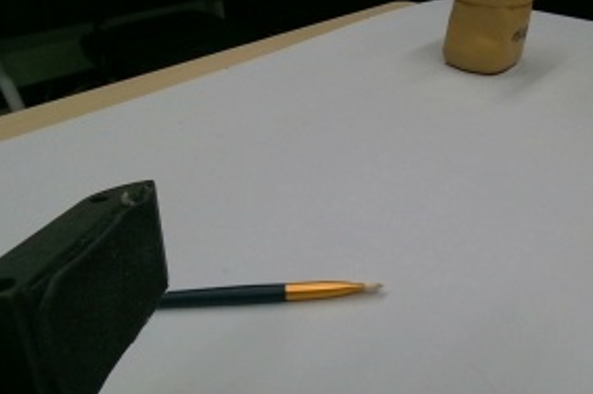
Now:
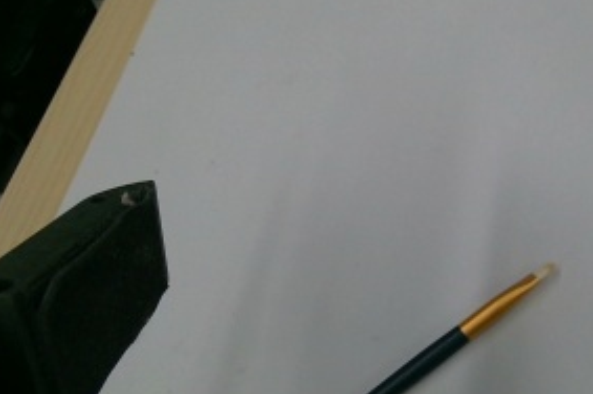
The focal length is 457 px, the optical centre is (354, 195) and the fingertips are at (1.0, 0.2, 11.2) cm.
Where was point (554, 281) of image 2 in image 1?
[378, 297]
